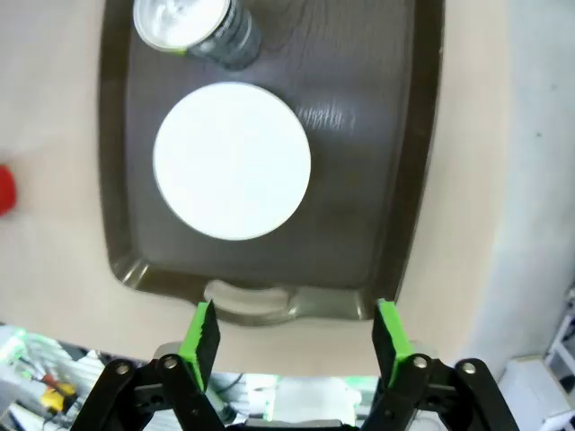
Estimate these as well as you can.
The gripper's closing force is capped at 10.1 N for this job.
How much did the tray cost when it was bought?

The photo can't tell me what the tray cost.

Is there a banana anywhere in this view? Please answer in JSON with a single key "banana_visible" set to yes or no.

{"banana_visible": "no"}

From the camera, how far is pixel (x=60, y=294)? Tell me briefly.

Maybe 35.7 cm.

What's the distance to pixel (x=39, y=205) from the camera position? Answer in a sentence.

It's about 31.1 cm away.

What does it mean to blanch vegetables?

Briefly boiling them, then chilling in ice water.

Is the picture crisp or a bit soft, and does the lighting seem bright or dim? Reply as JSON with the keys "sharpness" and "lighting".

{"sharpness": "a bit soft", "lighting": "bright"}

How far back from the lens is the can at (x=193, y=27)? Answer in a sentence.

Its depth is about 13.4 cm.

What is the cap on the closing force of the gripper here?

The gripper's closing force is capped at 10.1 N.

